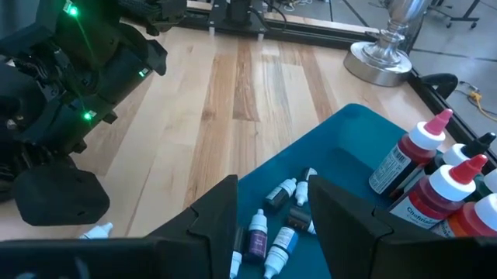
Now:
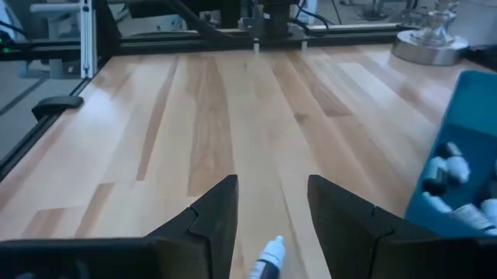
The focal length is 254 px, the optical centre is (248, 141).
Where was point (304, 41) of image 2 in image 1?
[261, 33]
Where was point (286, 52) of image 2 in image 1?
[240, 41]
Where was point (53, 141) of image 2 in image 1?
out of view
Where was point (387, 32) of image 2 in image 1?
[347, 38]
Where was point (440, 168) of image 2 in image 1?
[285, 190]
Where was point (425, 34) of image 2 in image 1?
[374, 52]
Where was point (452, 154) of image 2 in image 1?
[304, 179]
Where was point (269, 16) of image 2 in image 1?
[229, 1]
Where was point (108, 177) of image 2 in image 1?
out of view
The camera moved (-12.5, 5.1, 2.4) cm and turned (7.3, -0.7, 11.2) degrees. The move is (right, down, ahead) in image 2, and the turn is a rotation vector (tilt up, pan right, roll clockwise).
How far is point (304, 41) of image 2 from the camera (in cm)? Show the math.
Same point in image 1: (261, 33)
Lens distortion: small
With the camera's turn undone = (261, 33) rotated by (-7.3, 0.7, -11.2) degrees = (246, 69)
Parallax in x = 246 - 304 = -58 px
Pixels from centre = 246 - 248 = -2 px
Depth = (focal length × move right - pixels from centre × move ahead) / parallax = (254 × (-12.5) - (-2) × 2.4) / (-58) = (-3175 - (-4.8)) / (-58) = -3170.2 / (-58) = 54.7 cm
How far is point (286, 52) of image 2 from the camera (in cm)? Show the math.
Same point in image 1: (240, 41)
Lens distortion: small
With the camera's turn undone = (240, 41) rotated by (-7.3, 0.7, -11.2) degrees = (228, 80)
Parallax in x = 228 - 286 = -58 px
Pixels from centre = 228 - 248 = -20 px
Depth = (focal length × move right - pixels from centre × move ahead) / parallax = (254 × (-12.5) - (-20) × 2.4) / (-58) = (-3175 - (-48)) / (-58) = -3127 / (-58) = 53.9 cm
